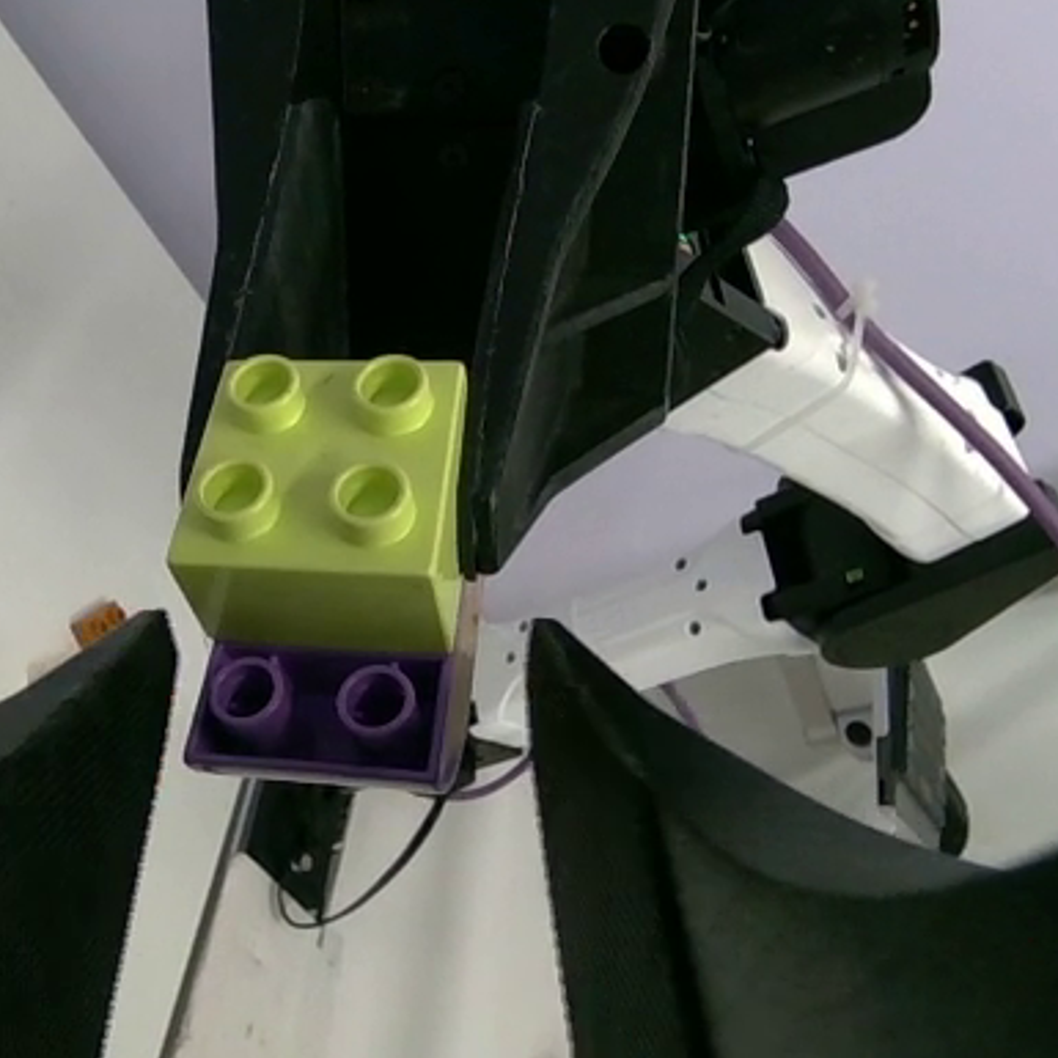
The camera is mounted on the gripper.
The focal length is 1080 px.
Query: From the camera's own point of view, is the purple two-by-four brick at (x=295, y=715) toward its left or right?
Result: left
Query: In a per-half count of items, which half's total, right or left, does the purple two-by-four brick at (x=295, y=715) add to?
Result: left
